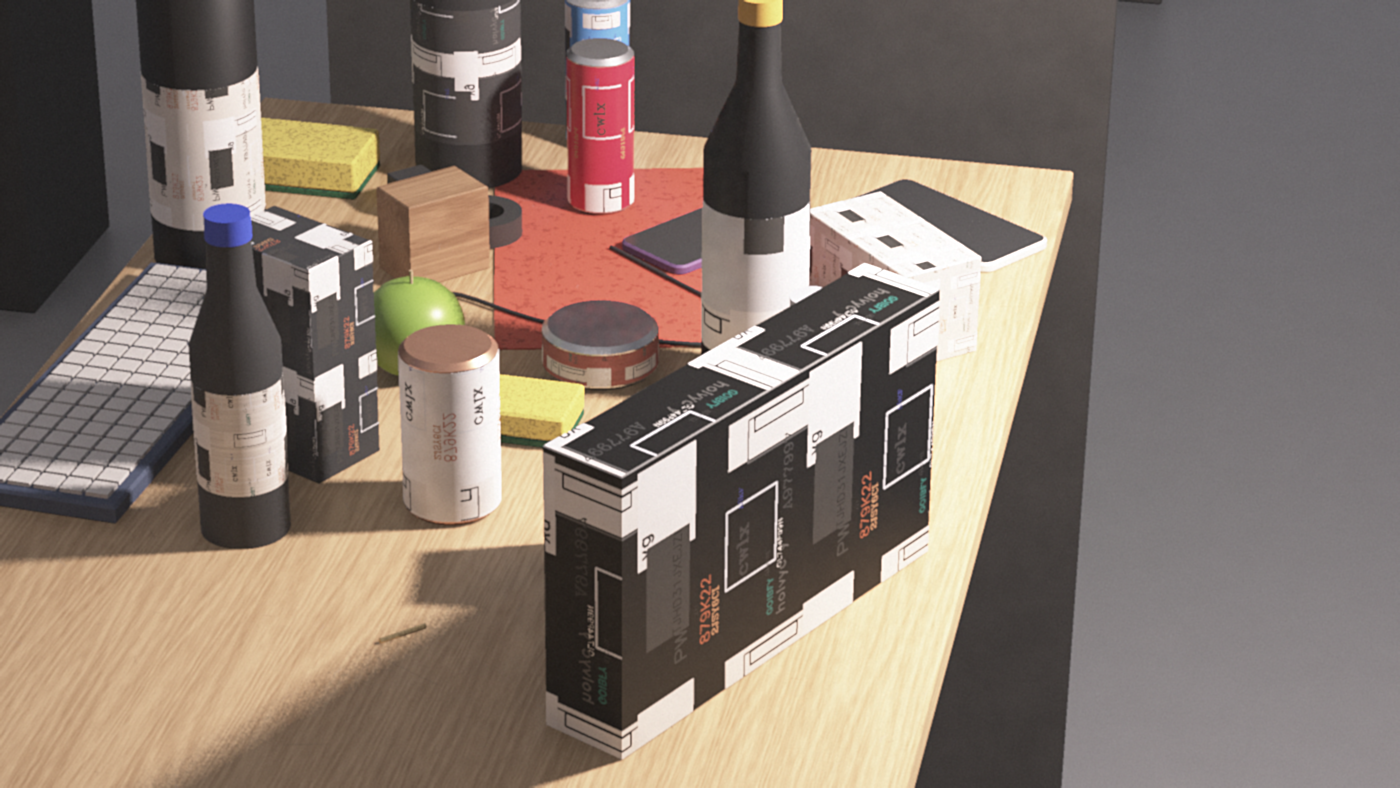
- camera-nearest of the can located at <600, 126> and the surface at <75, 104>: can located at <600, 126>
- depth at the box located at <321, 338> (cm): 229
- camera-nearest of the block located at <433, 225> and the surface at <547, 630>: surface at <547, 630>
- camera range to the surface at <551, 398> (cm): 239
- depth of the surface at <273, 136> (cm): 277
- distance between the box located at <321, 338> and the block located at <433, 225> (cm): 32
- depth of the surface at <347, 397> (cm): 233
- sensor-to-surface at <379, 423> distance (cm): 241
